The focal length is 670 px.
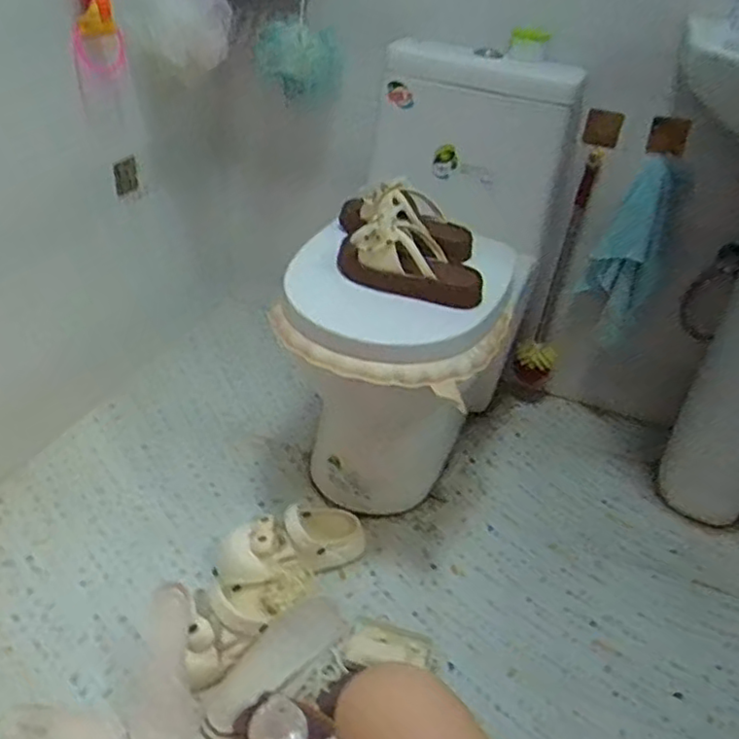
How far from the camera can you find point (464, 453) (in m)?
1.298

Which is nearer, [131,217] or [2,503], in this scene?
[2,503]

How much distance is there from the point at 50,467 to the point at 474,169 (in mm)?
947

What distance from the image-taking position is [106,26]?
3.482ft

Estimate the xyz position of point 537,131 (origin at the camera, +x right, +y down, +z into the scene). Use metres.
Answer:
(0.292, -0.414, 1.160)

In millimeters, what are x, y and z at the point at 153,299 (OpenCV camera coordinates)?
(-456, -149, 1403)

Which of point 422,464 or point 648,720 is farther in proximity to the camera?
point 422,464

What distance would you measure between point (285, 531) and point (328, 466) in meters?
0.174

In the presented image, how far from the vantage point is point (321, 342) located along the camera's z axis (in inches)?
35.86

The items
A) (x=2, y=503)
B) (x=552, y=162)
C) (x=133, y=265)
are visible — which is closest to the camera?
(x=2, y=503)

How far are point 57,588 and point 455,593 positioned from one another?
0.610 metres

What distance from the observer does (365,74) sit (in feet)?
3.993

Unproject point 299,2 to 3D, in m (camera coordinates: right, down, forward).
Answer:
(-0.133, -0.704, 1.277)

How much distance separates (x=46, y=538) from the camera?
1067 millimetres

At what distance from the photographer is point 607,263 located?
1.295 m

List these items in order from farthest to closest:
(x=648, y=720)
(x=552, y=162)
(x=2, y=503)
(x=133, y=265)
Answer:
(x=133, y=265) → (x=552, y=162) → (x=2, y=503) → (x=648, y=720)

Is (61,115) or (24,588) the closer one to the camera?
(24,588)

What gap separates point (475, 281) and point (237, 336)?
715 mm

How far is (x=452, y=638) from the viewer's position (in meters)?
1.000

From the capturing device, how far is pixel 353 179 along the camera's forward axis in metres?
1.348

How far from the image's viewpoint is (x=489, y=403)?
58.49 inches

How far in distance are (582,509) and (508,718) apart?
0.445 meters

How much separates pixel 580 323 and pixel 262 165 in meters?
0.754
